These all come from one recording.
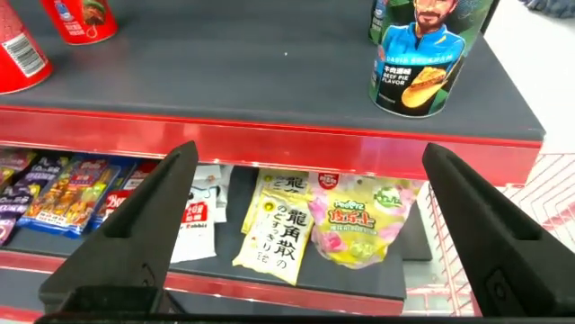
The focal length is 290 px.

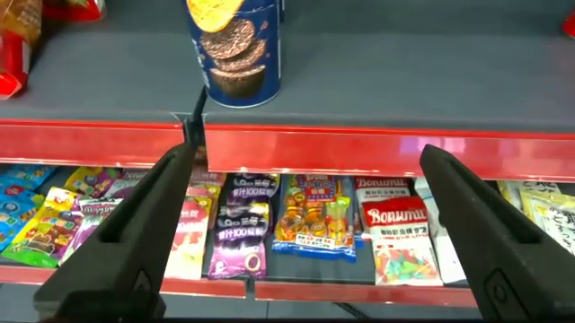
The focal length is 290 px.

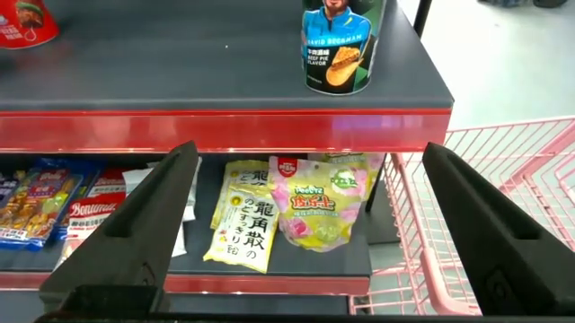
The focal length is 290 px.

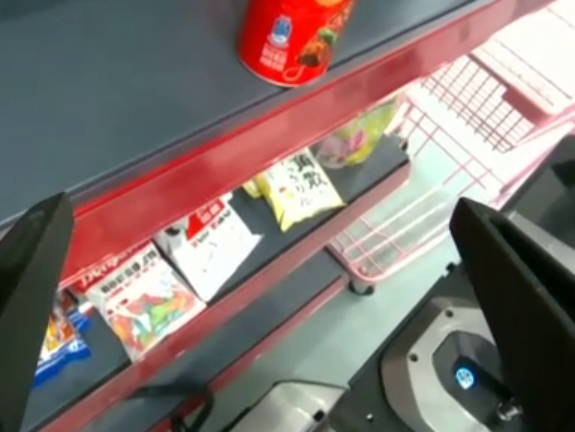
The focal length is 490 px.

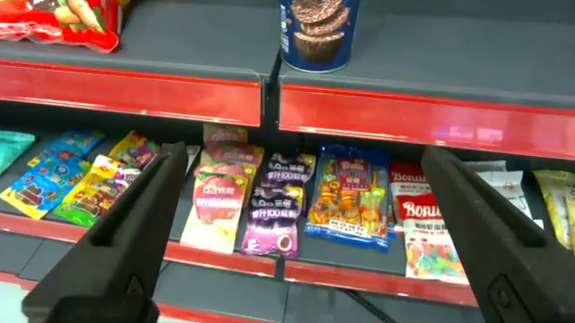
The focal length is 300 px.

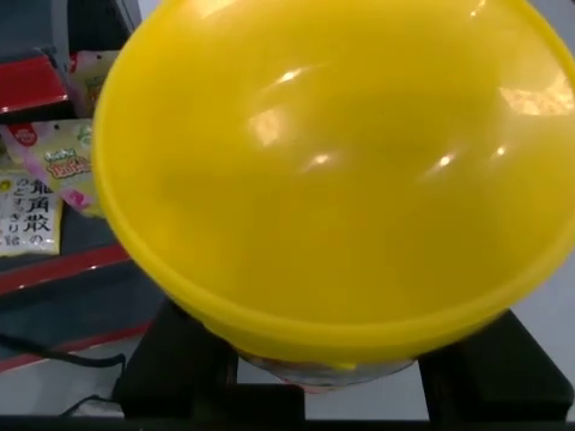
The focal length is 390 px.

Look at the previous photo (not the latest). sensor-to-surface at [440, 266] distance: 558 millimetres.
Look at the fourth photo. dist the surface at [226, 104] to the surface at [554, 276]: 243 millimetres.
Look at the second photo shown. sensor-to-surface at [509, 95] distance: 249 millimetres.
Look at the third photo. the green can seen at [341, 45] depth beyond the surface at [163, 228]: 137 millimetres.
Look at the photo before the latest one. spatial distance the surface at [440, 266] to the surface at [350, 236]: 172 millimetres.
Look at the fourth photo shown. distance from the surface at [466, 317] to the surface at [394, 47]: 232 millimetres.
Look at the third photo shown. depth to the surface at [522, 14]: 2360 millimetres.
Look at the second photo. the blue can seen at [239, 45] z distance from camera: 203 millimetres.
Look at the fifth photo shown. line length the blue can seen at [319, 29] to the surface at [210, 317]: 876 millimetres.
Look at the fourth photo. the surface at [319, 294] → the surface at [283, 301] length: 101 millimetres.
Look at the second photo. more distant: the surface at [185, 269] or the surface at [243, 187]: The surface at [243, 187].
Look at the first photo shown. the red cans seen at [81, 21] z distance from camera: 348 millimetres.
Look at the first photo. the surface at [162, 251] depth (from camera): 95 millimetres.
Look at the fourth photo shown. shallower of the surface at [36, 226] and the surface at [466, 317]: The surface at [36, 226].
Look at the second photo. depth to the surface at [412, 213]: 583 millimetres.
